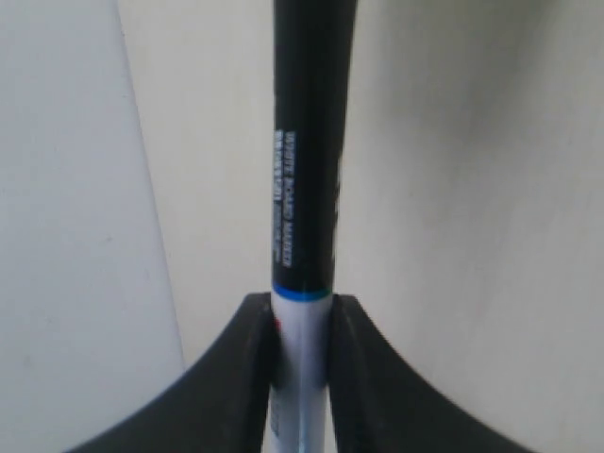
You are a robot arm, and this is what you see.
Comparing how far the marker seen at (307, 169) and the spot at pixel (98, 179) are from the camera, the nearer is the marker seen at (307, 169).
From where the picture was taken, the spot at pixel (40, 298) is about thirty-six centimetres away.
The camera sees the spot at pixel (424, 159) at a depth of sixteen centimetres.
